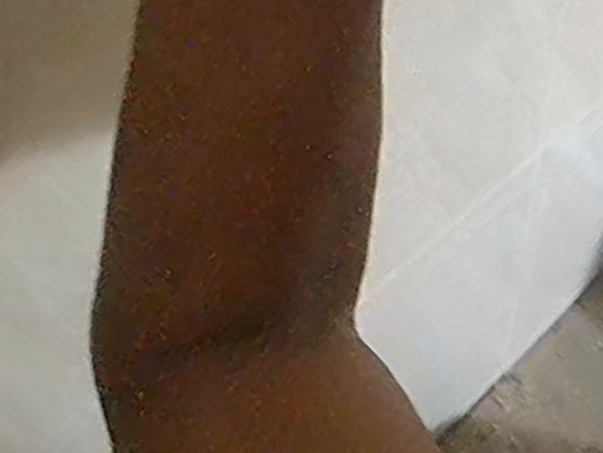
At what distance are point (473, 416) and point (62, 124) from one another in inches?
28.86

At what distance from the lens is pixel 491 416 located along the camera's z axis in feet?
3.120

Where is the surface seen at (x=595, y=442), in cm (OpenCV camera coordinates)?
(35.8, 26.2, 93.9)

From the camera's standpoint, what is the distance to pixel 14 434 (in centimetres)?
41.8

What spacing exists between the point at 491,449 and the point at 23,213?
28.52 inches

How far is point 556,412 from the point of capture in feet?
3.147

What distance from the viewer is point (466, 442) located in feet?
3.068

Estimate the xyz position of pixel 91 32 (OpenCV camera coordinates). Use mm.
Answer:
(-84, -79, 324)

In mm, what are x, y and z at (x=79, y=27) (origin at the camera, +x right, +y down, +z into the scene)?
(-88, -80, 320)

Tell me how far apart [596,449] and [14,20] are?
0.854 meters

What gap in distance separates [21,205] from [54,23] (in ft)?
0.285

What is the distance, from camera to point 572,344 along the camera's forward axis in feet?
3.367

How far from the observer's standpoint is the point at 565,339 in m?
1.030

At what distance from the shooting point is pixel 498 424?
0.946m

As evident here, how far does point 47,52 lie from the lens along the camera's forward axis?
322mm

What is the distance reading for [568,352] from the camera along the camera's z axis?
3.350 ft
